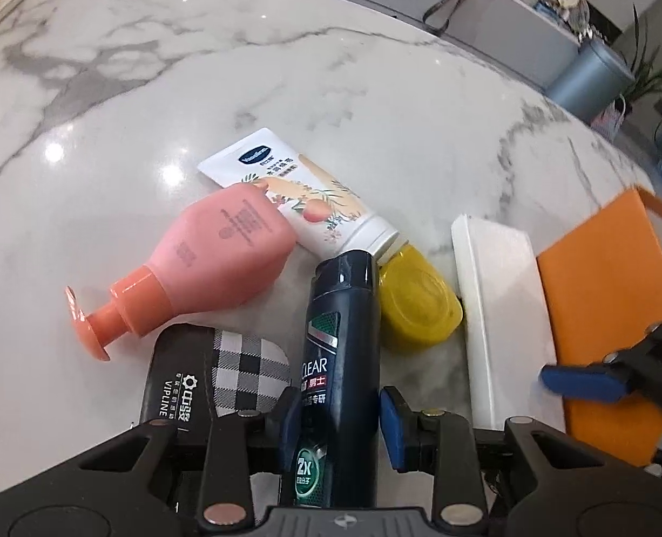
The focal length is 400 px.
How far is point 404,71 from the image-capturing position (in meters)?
0.36

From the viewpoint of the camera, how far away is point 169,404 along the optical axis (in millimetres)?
138

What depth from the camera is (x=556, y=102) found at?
4.843 ft

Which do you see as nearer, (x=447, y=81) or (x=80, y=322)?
(x=80, y=322)

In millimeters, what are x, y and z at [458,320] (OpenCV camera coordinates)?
(70, 28, 213)

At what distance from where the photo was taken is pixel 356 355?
0.15 metres

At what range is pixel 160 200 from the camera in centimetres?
21.1

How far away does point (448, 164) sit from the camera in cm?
31.2

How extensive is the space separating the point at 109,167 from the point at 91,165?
0.041 feet

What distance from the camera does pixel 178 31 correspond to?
290mm

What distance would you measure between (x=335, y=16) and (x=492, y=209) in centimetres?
27.2

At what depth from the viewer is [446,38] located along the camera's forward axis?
4.702 ft

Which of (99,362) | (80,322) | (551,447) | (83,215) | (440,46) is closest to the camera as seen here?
(551,447)

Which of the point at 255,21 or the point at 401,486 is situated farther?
the point at 255,21

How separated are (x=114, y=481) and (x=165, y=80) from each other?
278 millimetres

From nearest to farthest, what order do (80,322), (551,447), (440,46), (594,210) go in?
(551,447)
(80,322)
(594,210)
(440,46)

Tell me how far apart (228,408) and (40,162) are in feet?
0.63

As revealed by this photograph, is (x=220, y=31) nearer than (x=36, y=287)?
No

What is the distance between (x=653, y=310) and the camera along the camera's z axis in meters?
0.16

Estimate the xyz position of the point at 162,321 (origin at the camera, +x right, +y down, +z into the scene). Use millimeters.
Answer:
(-72, 21, 161)

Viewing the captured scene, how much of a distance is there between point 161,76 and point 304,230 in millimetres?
174

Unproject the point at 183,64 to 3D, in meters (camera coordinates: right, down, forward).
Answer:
(-0.115, -0.161, 0.270)

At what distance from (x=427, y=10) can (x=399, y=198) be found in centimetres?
155.4
